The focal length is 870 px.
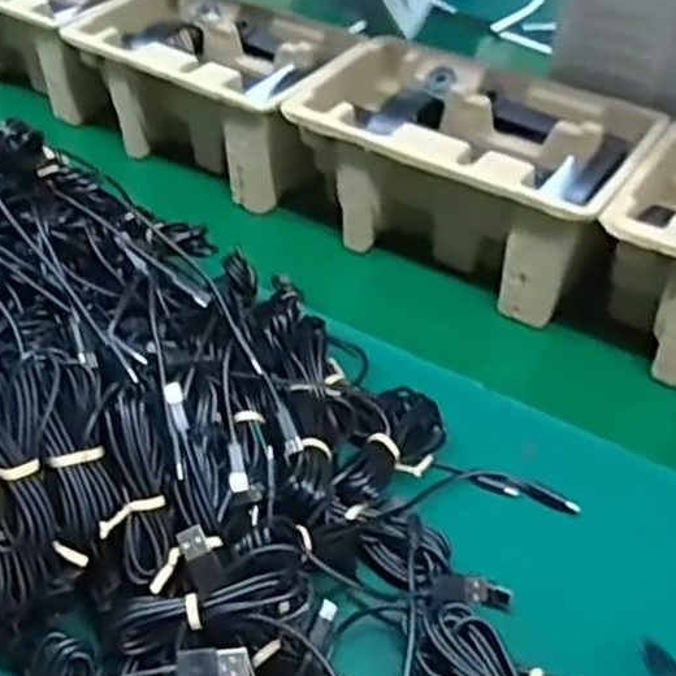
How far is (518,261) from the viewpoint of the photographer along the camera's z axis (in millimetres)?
593

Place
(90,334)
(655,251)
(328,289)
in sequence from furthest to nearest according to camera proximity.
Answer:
(328,289) > (655,251) > (90,334)

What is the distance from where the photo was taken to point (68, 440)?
37.4cm

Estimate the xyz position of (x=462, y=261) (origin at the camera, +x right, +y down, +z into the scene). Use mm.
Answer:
(86, -56, 647)

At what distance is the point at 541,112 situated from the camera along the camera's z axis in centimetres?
65.1

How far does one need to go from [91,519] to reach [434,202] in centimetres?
35.3

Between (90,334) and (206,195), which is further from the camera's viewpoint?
(206,195)

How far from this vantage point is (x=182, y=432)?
411 millimetres

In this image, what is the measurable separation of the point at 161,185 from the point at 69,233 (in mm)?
315

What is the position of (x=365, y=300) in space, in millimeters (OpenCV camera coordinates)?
(18, -29, 671)

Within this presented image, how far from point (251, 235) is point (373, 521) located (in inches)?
12.22

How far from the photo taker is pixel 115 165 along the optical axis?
770mm

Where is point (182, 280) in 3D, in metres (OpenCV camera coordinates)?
(-0.083, -0.031, 0.455)

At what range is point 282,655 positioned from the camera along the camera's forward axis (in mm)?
416

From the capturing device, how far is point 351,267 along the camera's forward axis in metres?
0.676

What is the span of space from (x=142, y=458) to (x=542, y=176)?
1.160 feet

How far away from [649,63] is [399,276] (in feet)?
0.731

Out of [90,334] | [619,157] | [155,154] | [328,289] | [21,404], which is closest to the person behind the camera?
[21,404]

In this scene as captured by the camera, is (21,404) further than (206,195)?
No

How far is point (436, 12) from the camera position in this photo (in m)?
0.964

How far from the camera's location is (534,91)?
650 mm

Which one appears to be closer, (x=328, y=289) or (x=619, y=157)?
(x=619, y=157)

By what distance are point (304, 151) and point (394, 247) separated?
100 millimetres
